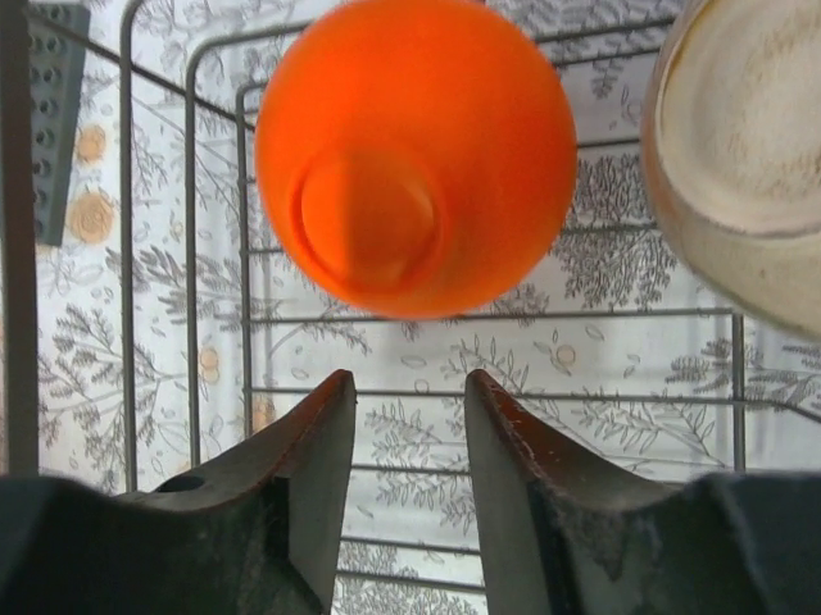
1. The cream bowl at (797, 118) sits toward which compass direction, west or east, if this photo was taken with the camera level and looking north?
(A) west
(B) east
B
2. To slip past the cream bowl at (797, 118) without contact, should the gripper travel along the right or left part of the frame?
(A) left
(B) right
A
